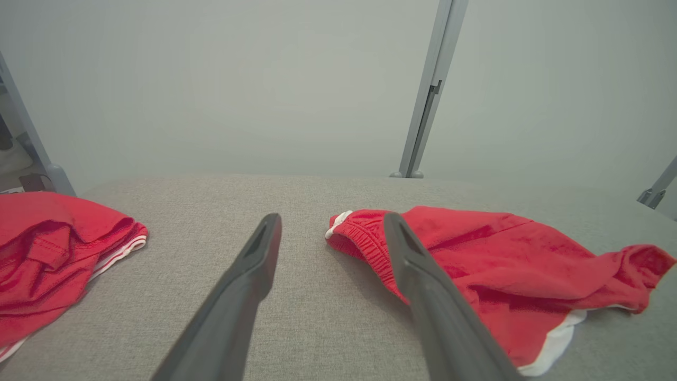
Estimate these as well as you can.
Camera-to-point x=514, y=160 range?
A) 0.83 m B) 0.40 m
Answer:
A)
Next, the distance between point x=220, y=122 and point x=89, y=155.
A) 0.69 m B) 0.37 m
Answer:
B)
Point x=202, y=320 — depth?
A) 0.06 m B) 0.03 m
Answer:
A)
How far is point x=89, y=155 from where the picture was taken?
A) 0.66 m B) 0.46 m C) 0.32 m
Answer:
A)
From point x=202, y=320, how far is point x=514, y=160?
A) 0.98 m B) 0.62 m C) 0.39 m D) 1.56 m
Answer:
A)
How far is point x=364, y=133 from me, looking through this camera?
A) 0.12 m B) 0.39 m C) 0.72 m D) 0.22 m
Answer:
C)
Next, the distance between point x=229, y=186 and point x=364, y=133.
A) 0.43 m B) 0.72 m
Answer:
A)
